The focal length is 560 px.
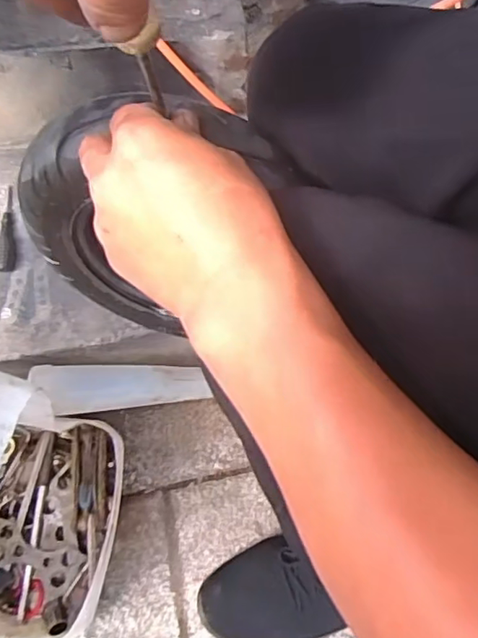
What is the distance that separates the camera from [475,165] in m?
0.365

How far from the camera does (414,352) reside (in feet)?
0.921

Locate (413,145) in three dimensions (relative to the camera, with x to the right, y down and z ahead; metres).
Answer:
(0.118, -0.118, 0.361)

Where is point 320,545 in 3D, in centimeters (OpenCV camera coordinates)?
(3.1, 8.5, 21.6)

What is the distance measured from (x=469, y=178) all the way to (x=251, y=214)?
0.657 feet

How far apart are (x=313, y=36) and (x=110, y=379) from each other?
0.401m

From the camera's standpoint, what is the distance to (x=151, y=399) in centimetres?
63.5

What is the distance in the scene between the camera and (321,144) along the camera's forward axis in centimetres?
36.4

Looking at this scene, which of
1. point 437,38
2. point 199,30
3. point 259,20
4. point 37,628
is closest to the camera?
point 437,38

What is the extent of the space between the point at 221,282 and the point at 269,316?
0.029 m

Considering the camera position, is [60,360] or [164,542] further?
[164,542]

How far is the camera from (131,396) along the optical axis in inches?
24.27

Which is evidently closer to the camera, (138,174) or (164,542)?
(138,174)

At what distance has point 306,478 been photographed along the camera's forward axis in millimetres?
218

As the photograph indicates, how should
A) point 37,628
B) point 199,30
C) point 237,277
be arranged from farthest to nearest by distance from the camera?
point 37,628, point 199,30, point 237,277

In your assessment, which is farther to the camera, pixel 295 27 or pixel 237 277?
pixel 295 27

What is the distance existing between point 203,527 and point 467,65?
56.8cm

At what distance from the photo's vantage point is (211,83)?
0.607m

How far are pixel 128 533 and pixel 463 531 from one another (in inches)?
22.12

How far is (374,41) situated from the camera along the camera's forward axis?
1.120 feet

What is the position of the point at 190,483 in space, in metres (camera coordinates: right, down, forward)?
(-0.058, 0.199, 0.704)

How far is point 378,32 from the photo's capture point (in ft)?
1.113

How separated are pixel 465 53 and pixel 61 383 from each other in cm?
47.0
